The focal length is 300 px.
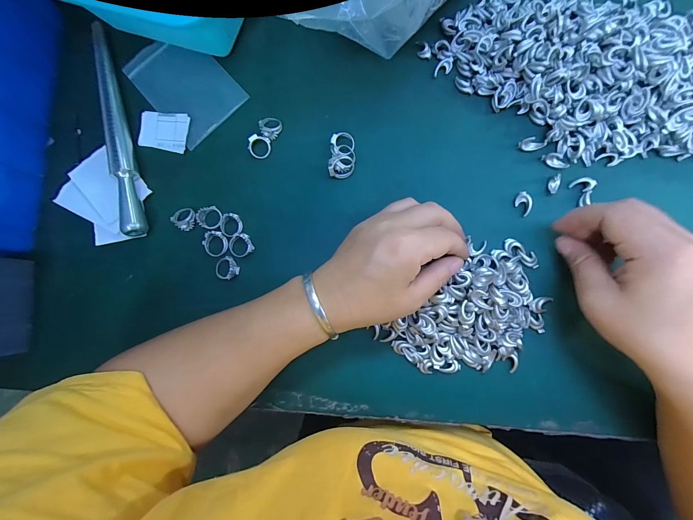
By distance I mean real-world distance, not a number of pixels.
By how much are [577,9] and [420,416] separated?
1.233ft

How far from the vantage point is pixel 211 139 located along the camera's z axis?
297 millimetres

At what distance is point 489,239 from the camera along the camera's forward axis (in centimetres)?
26.3

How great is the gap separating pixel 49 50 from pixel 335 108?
0.294 metres

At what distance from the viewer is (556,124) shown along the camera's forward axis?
0.847 feet

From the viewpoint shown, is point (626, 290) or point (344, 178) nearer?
point (626, 290)

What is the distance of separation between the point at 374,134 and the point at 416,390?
235 mm

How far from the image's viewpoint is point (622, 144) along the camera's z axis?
0.248m

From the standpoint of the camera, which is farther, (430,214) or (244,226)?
(244,226)

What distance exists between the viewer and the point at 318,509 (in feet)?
0.501

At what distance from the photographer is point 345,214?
275 mm

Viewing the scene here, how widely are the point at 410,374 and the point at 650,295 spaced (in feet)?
0.547

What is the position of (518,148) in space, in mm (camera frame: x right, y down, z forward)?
(153, -100, 265)

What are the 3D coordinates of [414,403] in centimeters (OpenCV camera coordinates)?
(5.8, 12.2, 25.4)

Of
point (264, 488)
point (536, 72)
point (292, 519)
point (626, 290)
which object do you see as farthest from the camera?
point (536, 72)

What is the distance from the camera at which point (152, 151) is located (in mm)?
304

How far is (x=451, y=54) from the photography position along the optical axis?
0.277 m

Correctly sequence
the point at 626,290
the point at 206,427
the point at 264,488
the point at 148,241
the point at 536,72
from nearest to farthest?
the point at 264,488
the point at 626,290
the point at 206,427
the point at 536,72
the point at 148,241

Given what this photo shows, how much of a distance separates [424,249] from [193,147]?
24.9cm

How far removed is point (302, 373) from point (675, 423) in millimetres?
263

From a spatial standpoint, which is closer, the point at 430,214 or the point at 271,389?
the point at 430,214

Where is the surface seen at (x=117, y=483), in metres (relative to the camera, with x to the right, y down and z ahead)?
(-0.114, 0.112, 0.149)

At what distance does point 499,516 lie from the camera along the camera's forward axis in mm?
177
